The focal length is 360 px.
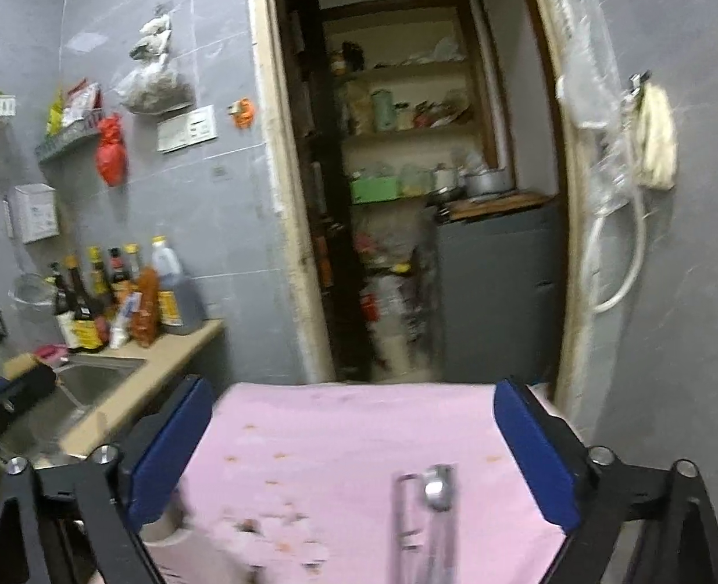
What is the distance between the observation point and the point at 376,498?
342mm

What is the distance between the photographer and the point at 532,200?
1082mm

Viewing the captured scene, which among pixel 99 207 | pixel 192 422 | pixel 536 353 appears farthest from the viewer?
pixel 536 353

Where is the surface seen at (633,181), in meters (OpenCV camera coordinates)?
(0.528, -0.204, 0.512)

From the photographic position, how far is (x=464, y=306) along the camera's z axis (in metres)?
1.170

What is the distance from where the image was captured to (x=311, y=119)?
1.455 meters

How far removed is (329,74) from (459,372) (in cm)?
142.2

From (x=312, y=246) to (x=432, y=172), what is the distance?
1216 mm

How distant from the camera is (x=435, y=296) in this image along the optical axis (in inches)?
51.75

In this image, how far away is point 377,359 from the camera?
187.0cm

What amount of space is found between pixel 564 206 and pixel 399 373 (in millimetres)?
1288

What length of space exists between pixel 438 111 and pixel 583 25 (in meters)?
1.362

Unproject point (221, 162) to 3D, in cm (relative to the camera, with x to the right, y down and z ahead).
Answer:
(-32.3, -30.3, 75.8)

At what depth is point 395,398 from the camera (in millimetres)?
497

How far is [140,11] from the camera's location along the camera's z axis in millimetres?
622

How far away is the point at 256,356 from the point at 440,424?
61.2 centimetres

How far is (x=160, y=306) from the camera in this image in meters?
0.796

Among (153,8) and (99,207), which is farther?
(99,207)

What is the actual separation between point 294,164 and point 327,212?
81.6 centimetres

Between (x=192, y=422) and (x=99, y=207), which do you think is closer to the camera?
(x=192, y=422)

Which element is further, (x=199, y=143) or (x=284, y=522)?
(x=199, y=143)

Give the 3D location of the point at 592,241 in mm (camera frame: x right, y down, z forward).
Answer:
(463, -97, 596)

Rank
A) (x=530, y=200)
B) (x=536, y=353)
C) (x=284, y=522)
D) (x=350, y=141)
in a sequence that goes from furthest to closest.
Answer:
(x=350, y=141)
(x=536, y=353)
(x=530, y=200)
(x=284, y=522)
